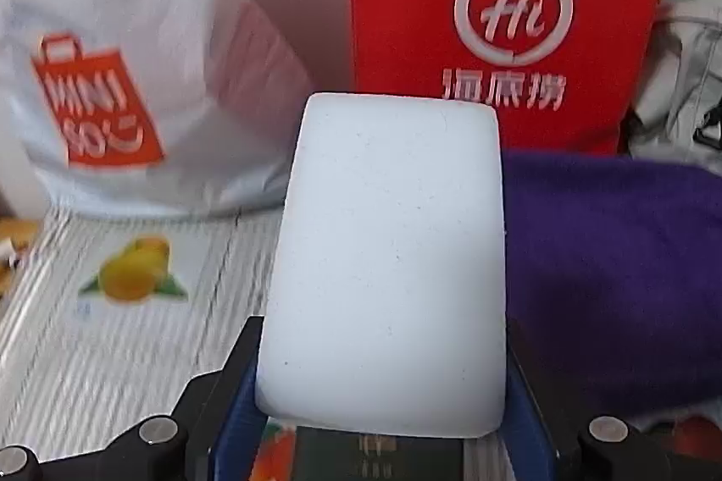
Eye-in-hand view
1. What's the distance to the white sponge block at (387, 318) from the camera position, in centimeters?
10.0
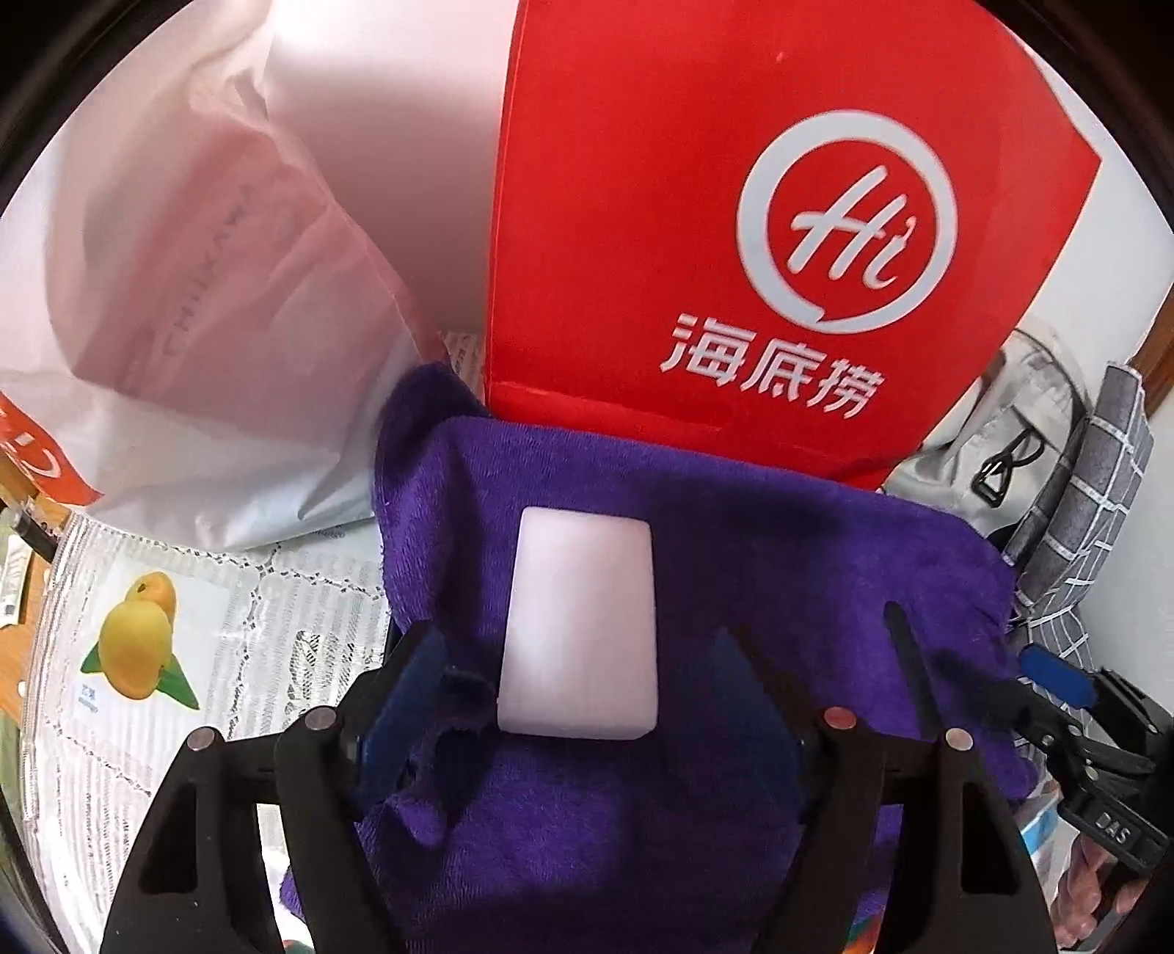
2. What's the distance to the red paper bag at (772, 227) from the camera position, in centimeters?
10.9
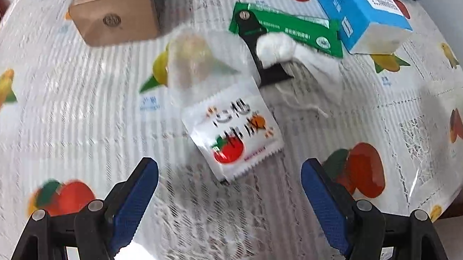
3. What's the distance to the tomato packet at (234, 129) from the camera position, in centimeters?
16.2
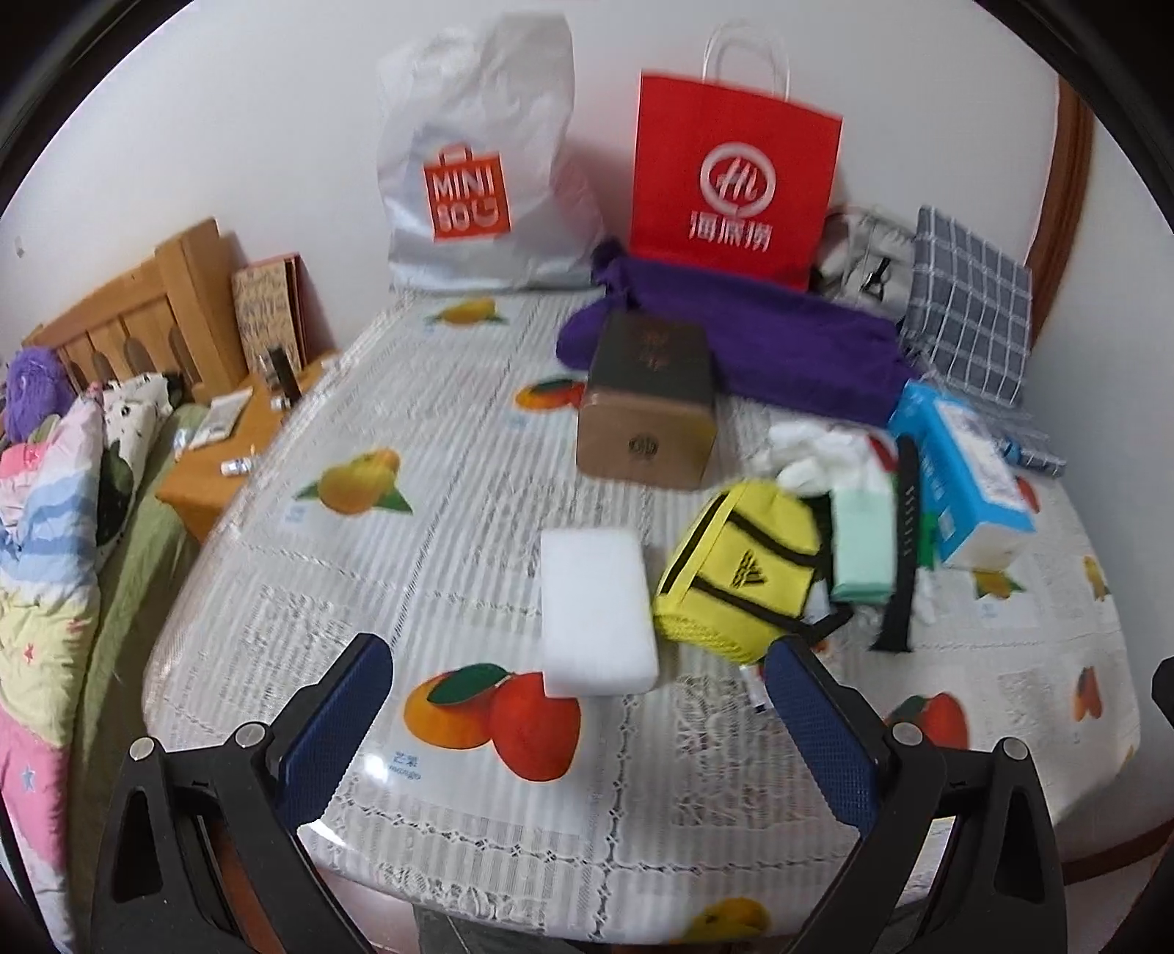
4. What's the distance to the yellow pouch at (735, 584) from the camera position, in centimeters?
22.2
